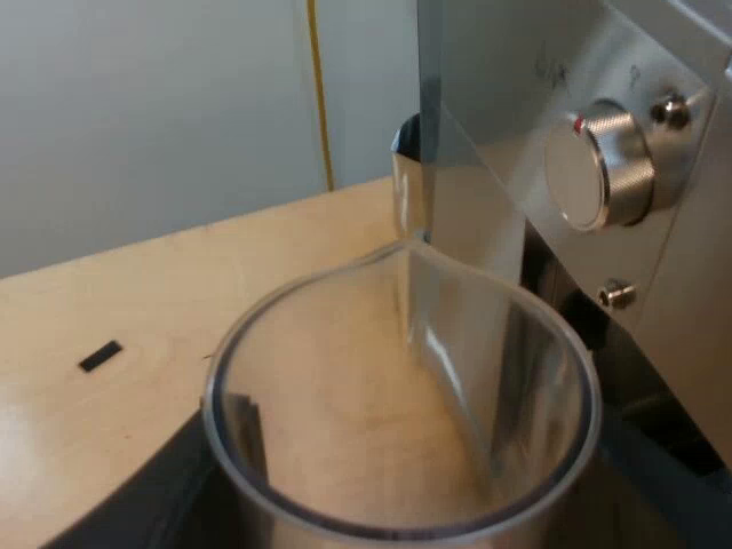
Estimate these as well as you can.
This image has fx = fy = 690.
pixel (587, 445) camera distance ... 0.094 metres
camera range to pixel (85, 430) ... 0.487 metres
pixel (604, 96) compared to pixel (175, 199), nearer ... pixel (604, 96)
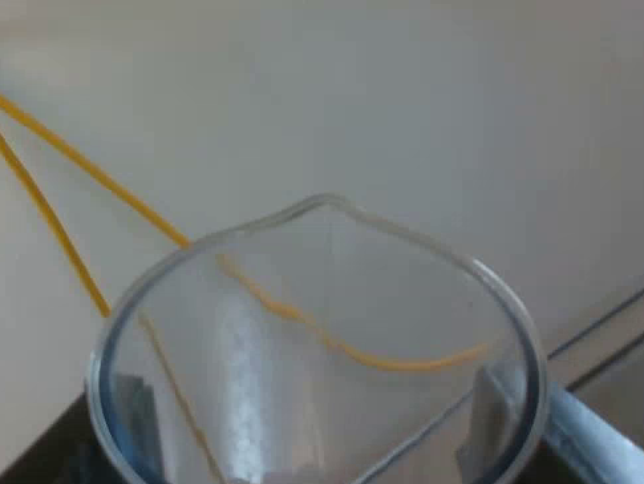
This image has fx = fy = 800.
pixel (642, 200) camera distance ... 1.077 metres
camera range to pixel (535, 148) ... 1.148 metres
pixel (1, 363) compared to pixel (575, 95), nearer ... pixel (1, 363)
